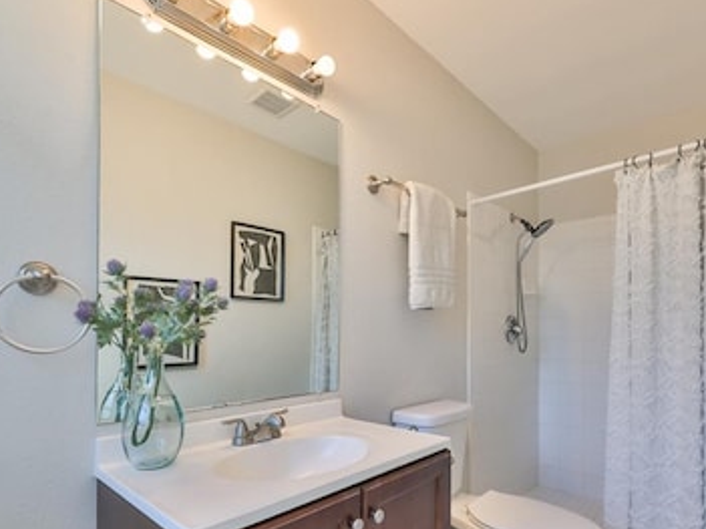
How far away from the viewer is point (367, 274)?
180 centimetres

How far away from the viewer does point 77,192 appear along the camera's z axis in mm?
1083

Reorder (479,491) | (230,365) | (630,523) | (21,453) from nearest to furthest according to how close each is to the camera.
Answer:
(21,453), (230,365), (630,523), (479,491)

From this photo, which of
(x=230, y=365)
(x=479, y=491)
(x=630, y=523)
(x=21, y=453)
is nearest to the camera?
(x=21, y=453)

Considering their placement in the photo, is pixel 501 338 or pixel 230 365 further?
pixel 501 338

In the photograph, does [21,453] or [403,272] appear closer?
[21,453]

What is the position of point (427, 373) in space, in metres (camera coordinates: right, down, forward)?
(0.33, 0.49, 2.06)

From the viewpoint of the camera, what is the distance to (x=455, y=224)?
7.32 ft

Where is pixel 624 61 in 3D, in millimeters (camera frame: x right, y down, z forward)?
(1289, -954, 2252)

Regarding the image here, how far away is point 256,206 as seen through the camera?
1.49 m

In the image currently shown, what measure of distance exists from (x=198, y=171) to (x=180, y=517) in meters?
0.91

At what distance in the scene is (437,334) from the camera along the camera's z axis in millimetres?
2150

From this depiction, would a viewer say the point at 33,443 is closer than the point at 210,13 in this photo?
Yes

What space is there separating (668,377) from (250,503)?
1.68m

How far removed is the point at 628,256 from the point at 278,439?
159 centimetres

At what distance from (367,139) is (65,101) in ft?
3.45

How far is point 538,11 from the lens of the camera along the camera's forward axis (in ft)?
6.40

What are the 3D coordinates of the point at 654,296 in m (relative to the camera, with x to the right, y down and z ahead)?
(1.22, 0.14, 1.86)

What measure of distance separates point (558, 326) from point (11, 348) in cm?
295

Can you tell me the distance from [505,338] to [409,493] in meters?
1.70

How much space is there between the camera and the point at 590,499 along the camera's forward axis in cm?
280

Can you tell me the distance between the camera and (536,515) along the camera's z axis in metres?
1.72

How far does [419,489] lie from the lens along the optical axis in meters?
1.22
